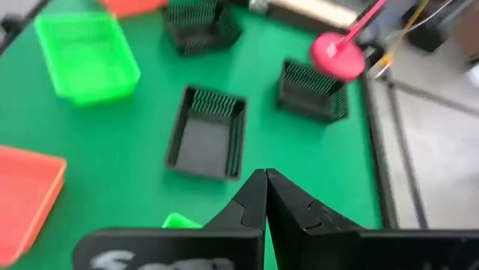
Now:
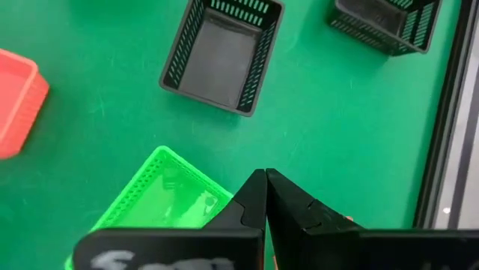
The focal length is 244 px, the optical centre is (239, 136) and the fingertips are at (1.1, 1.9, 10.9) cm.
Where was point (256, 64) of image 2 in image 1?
[233, 142]
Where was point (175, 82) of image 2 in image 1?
[173, 164]
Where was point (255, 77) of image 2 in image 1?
[236, 150]
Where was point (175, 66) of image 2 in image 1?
[173, 151]
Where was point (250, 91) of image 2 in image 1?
[234, 161]
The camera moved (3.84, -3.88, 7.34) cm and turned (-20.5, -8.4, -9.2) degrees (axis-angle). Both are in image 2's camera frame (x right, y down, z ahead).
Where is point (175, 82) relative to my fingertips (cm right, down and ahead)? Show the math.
Same point in image 1: (173, 164)
Lens distortion: small
Without the rotation = (173, 164) rotated by (20.5, 8.4, 9.2) degrees = (212, 68)
Shift in x = 212 - 175 = 37 px
Pixels from centre = 212 - 239 = -27 px
Depth = (focal length · move right - pixels from centre · move ahead) / shift = (244 · 3.84 - (-27) · 7.34) / 37 = (936.96 - (-198.18)) / 37 = 1135.14 / 37 = 30.7 cm
Right of the camera = (x - centre x) · depth / focal length = (175 - 239) · 30.7 / 244 = -8.1 cm
Down from the camera = (y - centre y) · depth / focal length = (82 - 136) · 30.7 / 244 = -6.8 cm
From the fingertips = (right, down, depth) - fingertips = (-8.1, -6.8, 30.7) - (1.1, 1.9, 10.9) = (-9.2, -8.7, 19.8) cm
Is that point where the fingertips would close? no
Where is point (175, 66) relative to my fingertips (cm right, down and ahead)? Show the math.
Same point in image 1: (173, 151)
Lens distortion: small
Without the rotation = (173, 151) rotated by (20.5, 8.4, 9.2) degrees = (214, 54)
Shift in x = 214 - 175 = 39 px
Pixels from centre = 214 - 239 = -25 px
Depth = (focal length · move right - pixels from centre · move ahead) / shift = (244 · 3.84 - (-25) · 7.34) / 39 = (936.96 - (-183.5)) / 39 = 1120.46 / 39 = 28.7 cm
Right of the camera = (x - centre x) · depth / focal length = (175 - 239) · 28.7 / 244 = -7.5 cm
Down from the camera = (y - centre y) · depth / focal length = (66 - 136) · 28.7 / 244 = -8.2 cm
From the fingertips = (right, down, depth) - fingertips = (-7.5, -8.2, 28.7) - (1.1, 1.9, 10.9) = (-8.6, -10.1, 17.8) cm
Is that point where the fingertips would close? no
